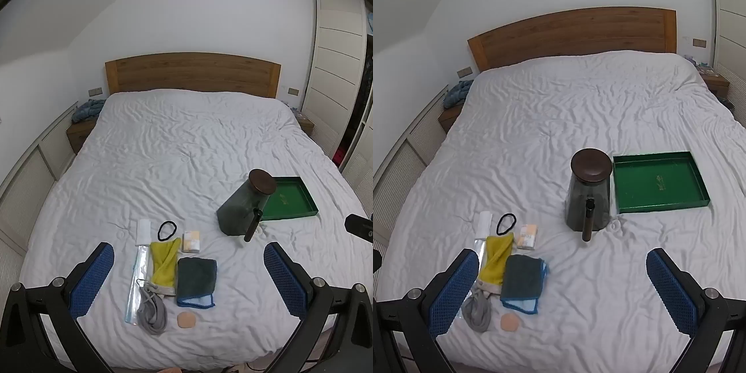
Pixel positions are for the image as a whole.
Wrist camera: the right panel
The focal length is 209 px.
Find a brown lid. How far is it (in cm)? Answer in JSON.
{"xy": [592, 165], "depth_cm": 43.4}
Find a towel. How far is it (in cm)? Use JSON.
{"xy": [523, 283], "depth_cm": 47.8}
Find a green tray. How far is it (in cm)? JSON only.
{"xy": [659, 182], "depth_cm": 60.7}
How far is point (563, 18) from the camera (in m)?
1.218
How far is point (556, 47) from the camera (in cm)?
142.5
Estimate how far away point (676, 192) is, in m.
0.572
